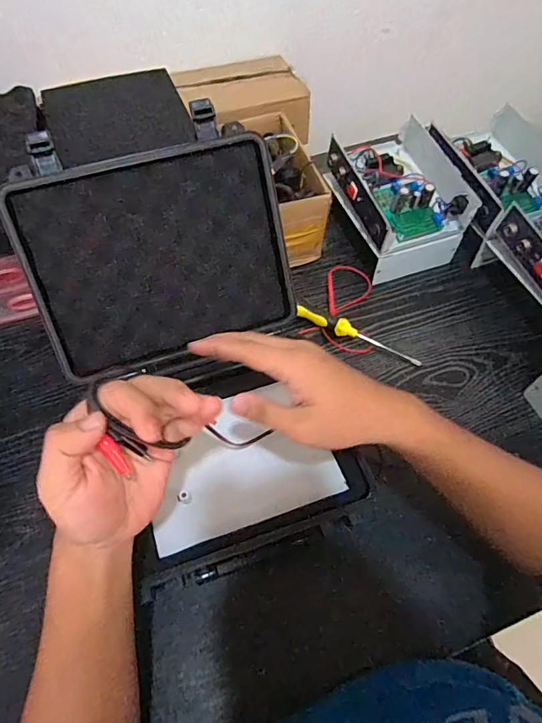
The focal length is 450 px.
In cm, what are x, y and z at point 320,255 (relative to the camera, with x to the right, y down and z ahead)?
(7.8, -16.9, 72.0)

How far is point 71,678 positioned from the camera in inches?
12.67

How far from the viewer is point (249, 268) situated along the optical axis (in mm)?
526

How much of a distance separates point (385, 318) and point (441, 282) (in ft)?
0.42

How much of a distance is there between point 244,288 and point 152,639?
38.9cm

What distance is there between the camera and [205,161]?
0.47 m

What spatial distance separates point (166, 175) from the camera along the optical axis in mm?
468

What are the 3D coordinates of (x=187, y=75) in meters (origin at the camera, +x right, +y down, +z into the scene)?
(-0.194, -0.663, 1.032)

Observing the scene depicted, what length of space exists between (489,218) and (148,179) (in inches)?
19.81

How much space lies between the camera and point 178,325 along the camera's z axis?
1.720 ft

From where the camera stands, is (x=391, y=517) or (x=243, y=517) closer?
(x=243, y=517)

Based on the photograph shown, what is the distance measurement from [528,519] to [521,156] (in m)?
0.63

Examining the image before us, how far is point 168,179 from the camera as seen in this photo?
1.545 feet

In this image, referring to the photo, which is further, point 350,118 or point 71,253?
point 350,118

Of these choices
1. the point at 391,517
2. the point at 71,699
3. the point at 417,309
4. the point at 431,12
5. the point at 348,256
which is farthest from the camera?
the point at 431,12

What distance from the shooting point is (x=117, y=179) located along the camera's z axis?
460 millimetres

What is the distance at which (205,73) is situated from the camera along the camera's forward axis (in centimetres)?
102.9

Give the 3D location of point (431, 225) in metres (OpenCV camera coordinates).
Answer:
(0.239, -0.202, 0.679)

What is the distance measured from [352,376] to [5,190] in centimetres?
37.4

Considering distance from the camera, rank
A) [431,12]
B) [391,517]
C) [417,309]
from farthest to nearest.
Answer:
[431,12], [417,309], [391,517]

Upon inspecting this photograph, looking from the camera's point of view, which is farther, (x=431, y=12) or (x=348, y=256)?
(x=431, y=12)

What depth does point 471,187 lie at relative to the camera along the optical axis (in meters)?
0.66

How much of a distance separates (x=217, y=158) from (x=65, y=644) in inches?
17.98
